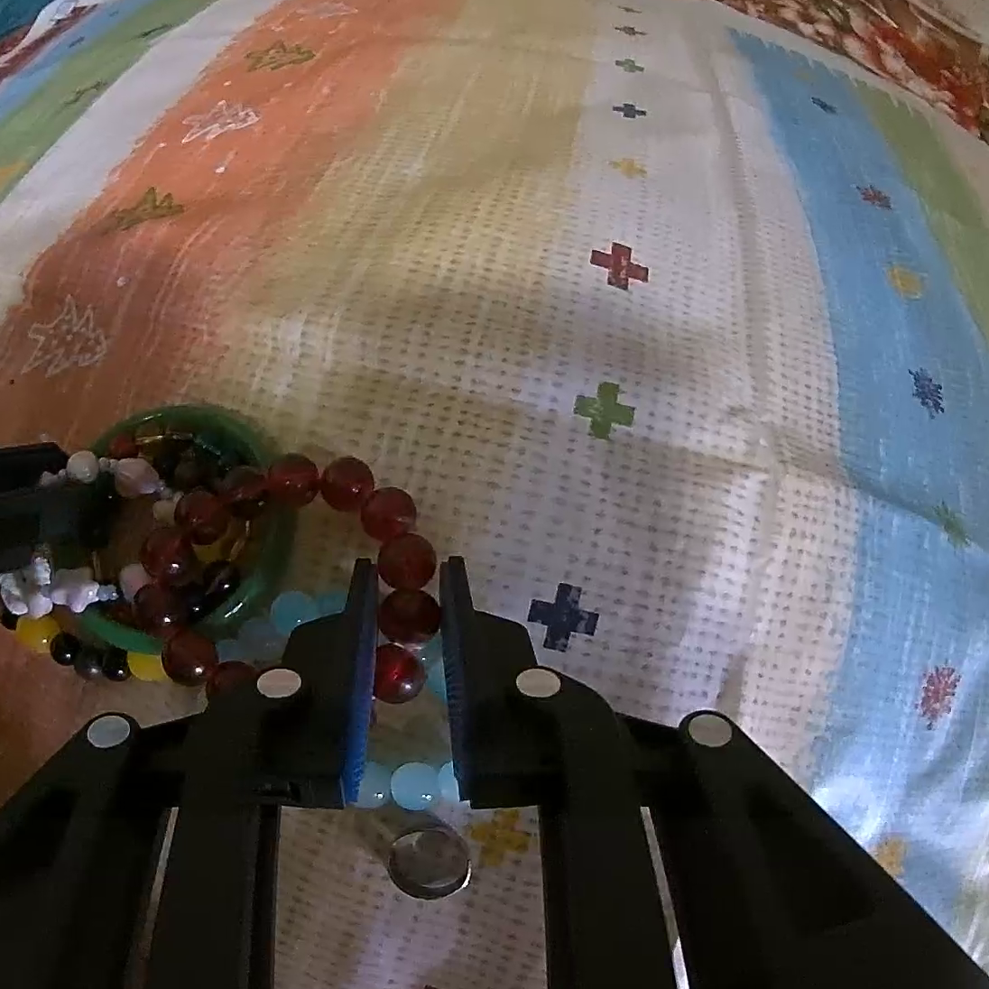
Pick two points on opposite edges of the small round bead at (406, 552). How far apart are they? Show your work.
Real size ~ 1.3 cm
Edge pixels: (406, 532), (406, 588)
Size in the image = 588 - 532 = 56 px
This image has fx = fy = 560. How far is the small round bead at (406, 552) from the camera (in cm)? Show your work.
Depth = focal length * real size / size in the image = 560 * 1.3 / 56 = 13.0 cm
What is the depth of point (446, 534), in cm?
13.7
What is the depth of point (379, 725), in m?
0.120
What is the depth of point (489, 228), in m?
0.179
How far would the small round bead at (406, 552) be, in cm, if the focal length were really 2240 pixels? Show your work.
Depth = focal length * real size / size in the image = 2240 * 1.3 / 56 = 52.0 cm
